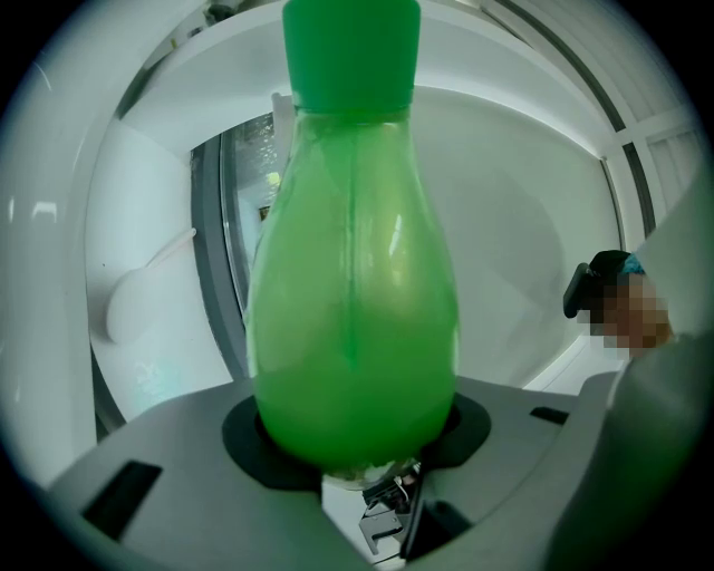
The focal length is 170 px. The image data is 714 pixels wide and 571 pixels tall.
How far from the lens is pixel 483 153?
0.26 m
